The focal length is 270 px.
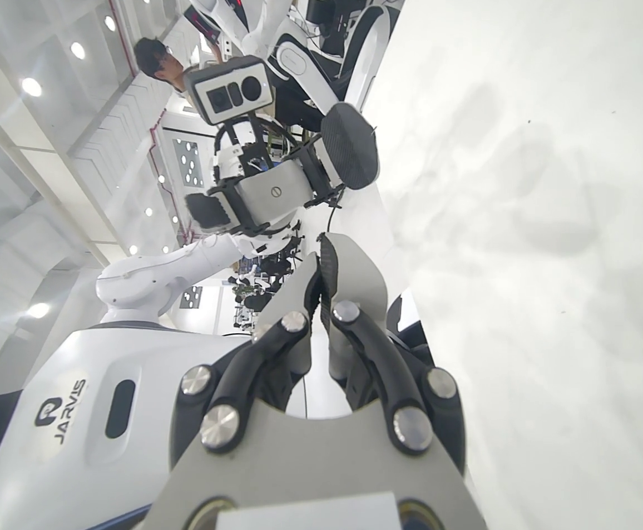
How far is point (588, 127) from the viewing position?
0.150 m

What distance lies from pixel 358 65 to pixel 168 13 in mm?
5693

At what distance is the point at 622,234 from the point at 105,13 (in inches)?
245.80

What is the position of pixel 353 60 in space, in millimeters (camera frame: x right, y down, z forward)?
(199, -1202, 1411)

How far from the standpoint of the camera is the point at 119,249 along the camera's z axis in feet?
14.178

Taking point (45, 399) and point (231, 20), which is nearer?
point (45, 399)

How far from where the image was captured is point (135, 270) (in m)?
0.511

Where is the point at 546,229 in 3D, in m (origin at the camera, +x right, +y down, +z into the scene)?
(0.159, -0.025, 0.172)

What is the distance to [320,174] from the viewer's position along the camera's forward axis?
196 mm

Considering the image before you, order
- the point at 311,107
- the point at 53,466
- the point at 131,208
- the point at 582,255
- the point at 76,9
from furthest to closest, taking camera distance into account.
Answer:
1. the point at 131,208
2. the point at 76,9
3. the point at 311,107
4. the point at 53,466
5. the point at 582,255

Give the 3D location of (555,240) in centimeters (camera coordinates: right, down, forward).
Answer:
(16.0, -1.7, 16.7)

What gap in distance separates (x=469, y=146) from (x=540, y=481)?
10.71 inches

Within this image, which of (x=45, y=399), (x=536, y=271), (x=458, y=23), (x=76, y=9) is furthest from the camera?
(x=76, y=9)

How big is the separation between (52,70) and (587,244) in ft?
17.938

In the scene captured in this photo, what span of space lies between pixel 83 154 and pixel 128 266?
15.346 feet

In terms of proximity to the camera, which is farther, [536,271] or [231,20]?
[231,20]

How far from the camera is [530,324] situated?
0.592 ft

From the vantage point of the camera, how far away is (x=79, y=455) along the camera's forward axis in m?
0.319

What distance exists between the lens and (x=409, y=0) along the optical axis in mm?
341

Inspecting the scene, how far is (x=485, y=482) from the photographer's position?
21.0 centimetres

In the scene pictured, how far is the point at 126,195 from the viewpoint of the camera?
14.395ft

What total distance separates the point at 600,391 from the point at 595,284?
0.203 feet

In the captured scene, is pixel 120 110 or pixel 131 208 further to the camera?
pixel 131 208
